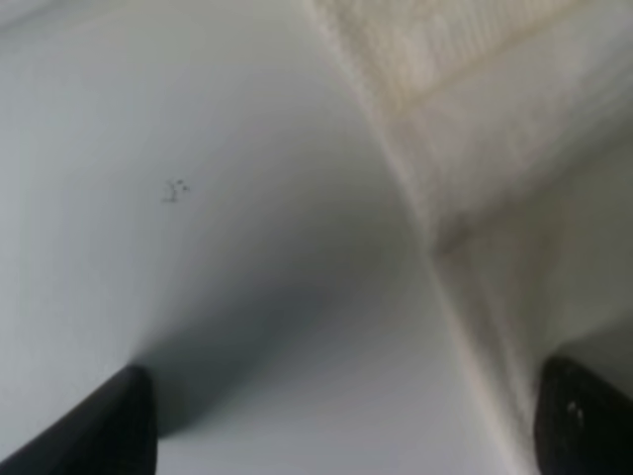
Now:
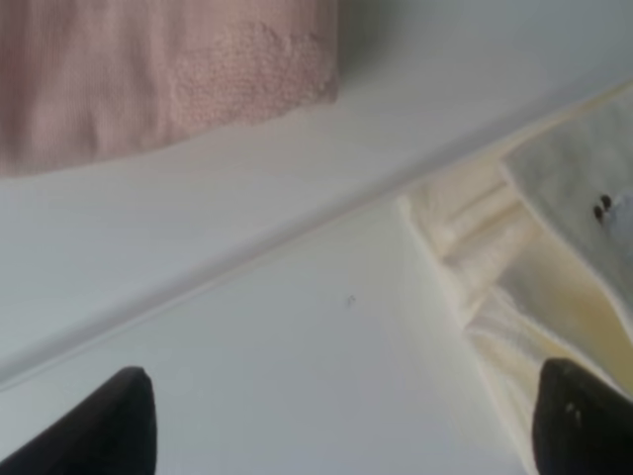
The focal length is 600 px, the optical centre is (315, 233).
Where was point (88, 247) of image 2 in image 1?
out of view
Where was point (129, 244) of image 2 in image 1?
out of view
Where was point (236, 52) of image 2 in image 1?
out of view
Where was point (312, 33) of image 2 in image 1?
out of view
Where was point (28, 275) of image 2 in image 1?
out of view
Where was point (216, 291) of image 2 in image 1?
out of view
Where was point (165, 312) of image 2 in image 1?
out of view
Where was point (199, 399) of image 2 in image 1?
out of view
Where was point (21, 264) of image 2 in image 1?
out of view
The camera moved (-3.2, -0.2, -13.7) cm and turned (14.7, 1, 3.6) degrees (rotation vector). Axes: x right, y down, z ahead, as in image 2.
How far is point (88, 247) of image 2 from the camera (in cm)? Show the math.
Same point in image 1: out of view, so can't triangulate
Estimated depth ≈ 22.3 cm
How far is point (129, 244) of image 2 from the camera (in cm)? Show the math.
Same point in image 1: out of view, so can't triangulate
Estimated depth ≈ 22.6 cm
